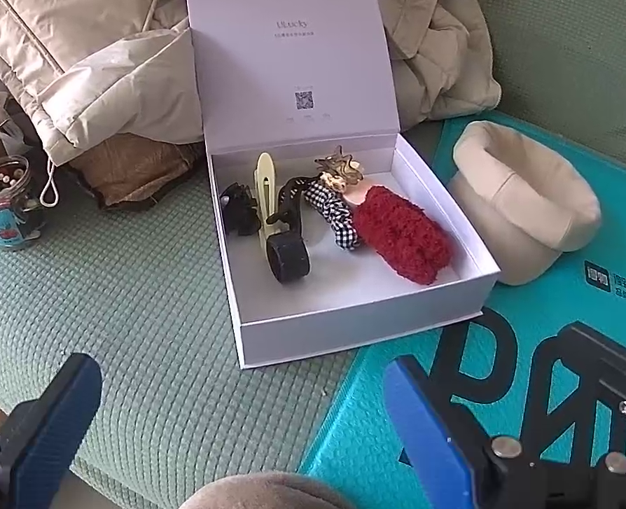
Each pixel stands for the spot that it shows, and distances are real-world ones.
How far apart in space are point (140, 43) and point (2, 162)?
0.21m

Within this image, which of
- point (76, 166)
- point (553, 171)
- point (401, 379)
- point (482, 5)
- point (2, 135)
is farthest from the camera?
point (482, 5)

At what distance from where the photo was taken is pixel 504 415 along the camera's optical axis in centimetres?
32.3

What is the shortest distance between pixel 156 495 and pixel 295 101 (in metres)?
0.42

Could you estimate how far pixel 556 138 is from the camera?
2.095ft

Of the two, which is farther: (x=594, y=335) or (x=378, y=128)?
(x=378, y=128)

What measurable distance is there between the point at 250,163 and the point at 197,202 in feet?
0.25

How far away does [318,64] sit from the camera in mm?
452

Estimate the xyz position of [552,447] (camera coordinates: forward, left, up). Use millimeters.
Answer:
(303, -213, -164)

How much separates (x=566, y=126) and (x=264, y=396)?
71.4 centimetres

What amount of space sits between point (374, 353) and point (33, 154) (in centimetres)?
41.8

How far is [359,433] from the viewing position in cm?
30.6

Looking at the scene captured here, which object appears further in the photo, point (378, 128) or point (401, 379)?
point (378, 128)

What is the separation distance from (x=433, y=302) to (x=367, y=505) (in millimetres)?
168

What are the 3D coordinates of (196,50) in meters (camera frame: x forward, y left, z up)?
(0.415, 0.120, 0.220)

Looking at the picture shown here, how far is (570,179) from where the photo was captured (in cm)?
49.2

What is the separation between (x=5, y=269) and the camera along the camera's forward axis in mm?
377

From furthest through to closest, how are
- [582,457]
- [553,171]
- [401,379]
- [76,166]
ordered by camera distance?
[553,171] > [76,166] > [582,457] > [401,379]

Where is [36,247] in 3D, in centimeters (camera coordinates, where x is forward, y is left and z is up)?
(40.3, 30.2, 0.5)

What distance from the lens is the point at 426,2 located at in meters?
0.57

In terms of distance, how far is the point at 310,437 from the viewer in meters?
0.30

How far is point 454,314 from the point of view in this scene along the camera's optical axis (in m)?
0.37

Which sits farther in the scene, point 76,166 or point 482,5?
point 482,5
